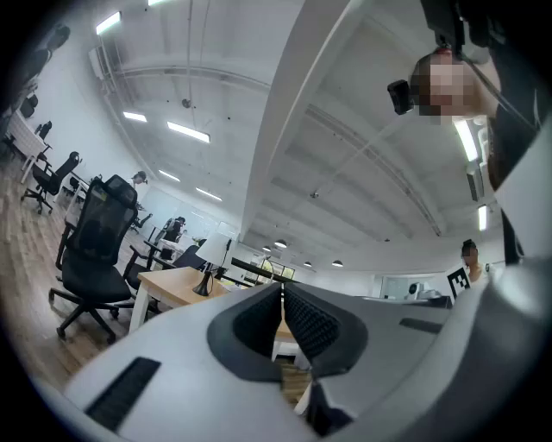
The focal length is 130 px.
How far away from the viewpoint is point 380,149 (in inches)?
69.59

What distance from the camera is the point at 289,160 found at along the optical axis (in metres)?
3.055

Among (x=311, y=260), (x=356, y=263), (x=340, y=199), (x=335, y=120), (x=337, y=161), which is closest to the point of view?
(x=335, y=120)

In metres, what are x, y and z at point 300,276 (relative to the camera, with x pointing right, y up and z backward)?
(1.196, -2.929, -6.388)

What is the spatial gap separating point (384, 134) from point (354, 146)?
0.563 m

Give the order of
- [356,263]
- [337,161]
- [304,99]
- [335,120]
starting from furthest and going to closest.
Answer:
[356,263]
[337,161]
[335,120]
[304,99]

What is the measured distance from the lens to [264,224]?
6377mm

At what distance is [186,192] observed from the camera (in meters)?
5.378

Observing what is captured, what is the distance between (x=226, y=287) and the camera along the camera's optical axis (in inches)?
37.89

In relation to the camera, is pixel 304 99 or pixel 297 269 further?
pixel 297 269

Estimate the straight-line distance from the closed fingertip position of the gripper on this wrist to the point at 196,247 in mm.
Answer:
1805

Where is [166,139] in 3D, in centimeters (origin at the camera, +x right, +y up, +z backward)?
(-399.0, 292.4, -340.5)

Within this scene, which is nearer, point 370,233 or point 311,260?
point 370,233

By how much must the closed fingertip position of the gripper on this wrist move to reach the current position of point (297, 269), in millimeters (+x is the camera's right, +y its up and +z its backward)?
(1070, -2555, -6450)

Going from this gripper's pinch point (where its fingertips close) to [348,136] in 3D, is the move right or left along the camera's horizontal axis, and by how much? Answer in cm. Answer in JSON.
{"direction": "right", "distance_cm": 120.7}

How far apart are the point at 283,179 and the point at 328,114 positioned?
2.248 metres

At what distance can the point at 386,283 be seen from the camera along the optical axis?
4.593 metres

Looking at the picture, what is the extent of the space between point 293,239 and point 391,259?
4.537 metres

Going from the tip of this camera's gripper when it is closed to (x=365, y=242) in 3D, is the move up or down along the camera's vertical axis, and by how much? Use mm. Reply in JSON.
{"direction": "down", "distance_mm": 883}

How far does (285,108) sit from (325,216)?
4.051 meters

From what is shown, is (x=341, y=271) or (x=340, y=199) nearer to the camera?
(x=340, y=199)

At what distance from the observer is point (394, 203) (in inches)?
109.86

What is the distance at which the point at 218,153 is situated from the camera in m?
3.703

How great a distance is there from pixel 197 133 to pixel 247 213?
2256 millimetres

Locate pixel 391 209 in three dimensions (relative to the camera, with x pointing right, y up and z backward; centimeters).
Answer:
(324.9, 31.3, -303.0)

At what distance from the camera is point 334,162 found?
2595mm

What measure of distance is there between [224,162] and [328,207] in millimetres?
3797
